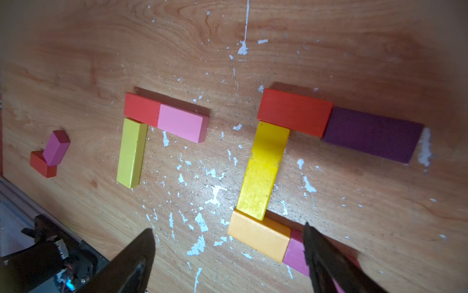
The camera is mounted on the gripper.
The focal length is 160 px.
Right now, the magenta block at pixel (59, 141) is 35.6 centimeters from the gripper tips.
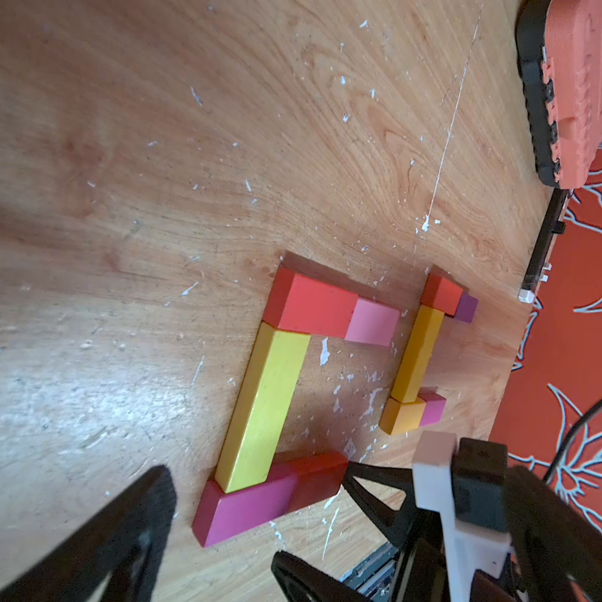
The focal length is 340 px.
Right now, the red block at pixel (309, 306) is 10.8 centimeters from the gripper tips.
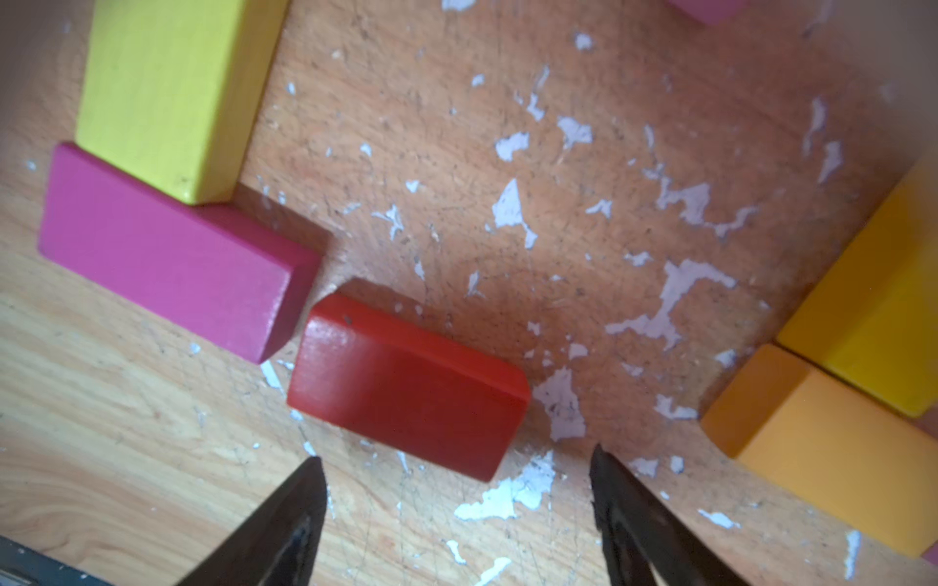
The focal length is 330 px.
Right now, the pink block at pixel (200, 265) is 8.6 centimeters from the gripper tips.
